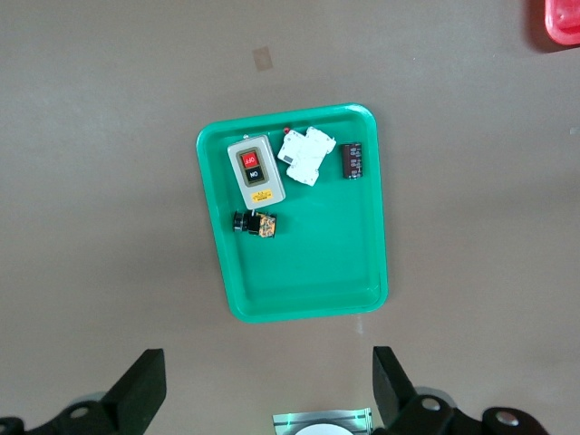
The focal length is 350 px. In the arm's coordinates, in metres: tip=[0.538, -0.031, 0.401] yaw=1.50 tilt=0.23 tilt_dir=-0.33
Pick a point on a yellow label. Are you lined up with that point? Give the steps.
Yellow label: pixel (263, 195)
Going straight down, the gripper lands at: (300, 182)
Error right in the image ≈ -0.055 m
Error up in the image ≈ -0.009 m
Image right, in the arm's axes = (cos(yaw), sin(yaw)) = (cos(1.50), sin(1.50)) = (0.071, 0.997)
Image up, in the arm's axes = (-sin(yaw), cos(yaw)) = (-0.997, 0.071)
Move = error right × image right + error up × image up = -0.055 × (0.071, 0.997) + (-0.009) × (-0.997, 0.071) = (0.005, -0.055) m
Target = tip + move = (0.538, -0.031) + (0.005, -0.055) = (0.543, -0.086) m
Distance to move = √(0.005² + (-0.055)²) = 0.055 m
Lined up (within 0.02 m)? 0.055 ≥ 0.02, so no
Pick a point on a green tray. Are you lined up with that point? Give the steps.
Green tray: pixel (323, 265)
Going straight down, the gripper lands at: (300, 182)
Error right in the image ≈ 0.035 m
Error up in the image ≈ -0.141 m
Image right, in the arm's axes = (cos(yaw), sin(yaw)) = (cos(1.50), sin(1.50)) = (0.071, 0.997)
Image up, in the arm's axes = (-sin(yaw), cos(yaw)) = (-0.997, 0.071)
Move = error right × image right + error up × image up = 0.035 × (0.071, 0.997) + (-0.141) × (-0.997, 0.071) = (0.143, 0.025) m
Target = tip + move = (0.538, -0.031) + (0.143, 0.025) = (0.681, -0.006) m
Distance to move = √(0.143² + 0.025²) = 0.145 m
Lined up (within 0.02 m)? 0.145 ≥ 0.02, so no
